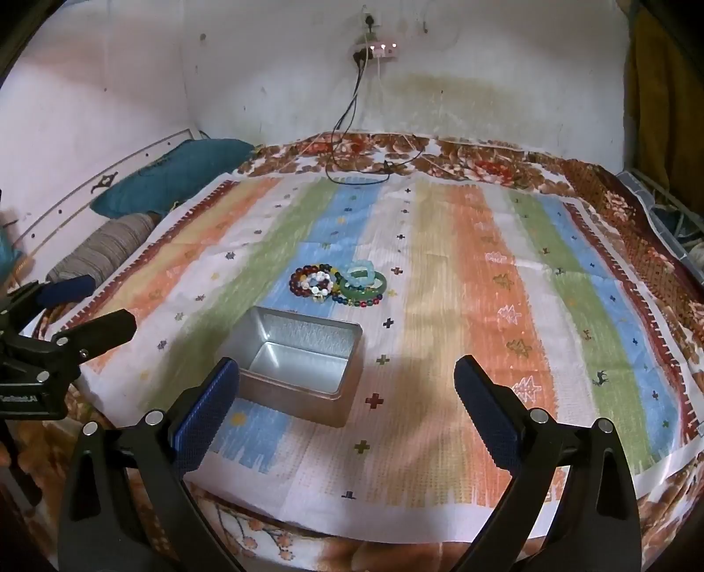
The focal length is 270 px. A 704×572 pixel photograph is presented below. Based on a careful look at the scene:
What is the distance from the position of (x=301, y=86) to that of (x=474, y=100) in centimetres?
70.0

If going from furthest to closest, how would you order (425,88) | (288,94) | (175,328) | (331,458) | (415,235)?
(288,94), (425,88), (415,235), (175,328), (331,458)

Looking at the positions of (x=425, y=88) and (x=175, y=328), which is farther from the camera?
(x=425, y=88)

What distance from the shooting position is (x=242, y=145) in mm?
995

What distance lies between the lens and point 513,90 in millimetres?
691

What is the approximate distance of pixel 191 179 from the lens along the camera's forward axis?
0.79 metres

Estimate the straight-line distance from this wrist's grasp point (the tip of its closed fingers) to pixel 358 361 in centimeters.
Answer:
15.8

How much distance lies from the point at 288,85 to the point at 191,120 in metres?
0.58

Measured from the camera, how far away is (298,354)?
1.087 feet

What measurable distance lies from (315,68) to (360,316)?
3.436 ft

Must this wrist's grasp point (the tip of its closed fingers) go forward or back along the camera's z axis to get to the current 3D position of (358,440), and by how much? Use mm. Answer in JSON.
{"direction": "forward", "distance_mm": 110}

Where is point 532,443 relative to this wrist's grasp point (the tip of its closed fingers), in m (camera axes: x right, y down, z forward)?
(0.051, 0.008, -0.074)

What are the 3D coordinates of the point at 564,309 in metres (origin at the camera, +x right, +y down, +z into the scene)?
(0.356, 0.036, 0.347)

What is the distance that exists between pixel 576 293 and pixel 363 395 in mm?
422

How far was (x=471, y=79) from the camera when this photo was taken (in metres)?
0.72

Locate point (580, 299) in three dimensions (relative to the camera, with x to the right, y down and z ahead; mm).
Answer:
(413, 21, 357)

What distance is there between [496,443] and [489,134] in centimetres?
113.2

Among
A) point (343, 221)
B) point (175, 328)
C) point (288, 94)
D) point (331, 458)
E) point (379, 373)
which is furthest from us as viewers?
point (288, 94)

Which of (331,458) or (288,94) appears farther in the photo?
(288,94)

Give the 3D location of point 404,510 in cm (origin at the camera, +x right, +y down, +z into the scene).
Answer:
(4.6, 19.5, 17.4)

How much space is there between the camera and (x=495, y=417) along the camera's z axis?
0.239ft

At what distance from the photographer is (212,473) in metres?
0.20

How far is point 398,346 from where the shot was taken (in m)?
0.33

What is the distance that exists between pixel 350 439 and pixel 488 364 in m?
0.19

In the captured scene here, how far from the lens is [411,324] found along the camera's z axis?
0.36 m

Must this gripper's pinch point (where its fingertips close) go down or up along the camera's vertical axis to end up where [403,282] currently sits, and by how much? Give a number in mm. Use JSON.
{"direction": "up", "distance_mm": 45}

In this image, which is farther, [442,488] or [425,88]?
[425,88]
